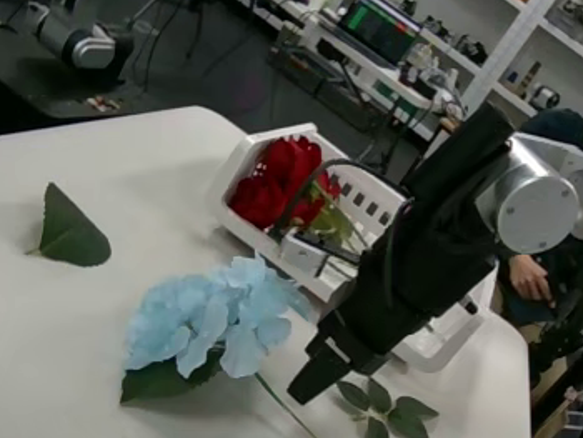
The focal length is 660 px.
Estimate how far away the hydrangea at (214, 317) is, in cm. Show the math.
True size ≈ 13.1 cm
Edge pixels: (134, 317), (284, 317)
Apparent size = 284 - 134 = 150 px
Depth = focal length × true size / apparent size = 660 × 13.1 / 150 = 57.6 cm
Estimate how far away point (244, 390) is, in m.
0.612
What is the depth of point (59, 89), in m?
2.240
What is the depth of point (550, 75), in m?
5.729
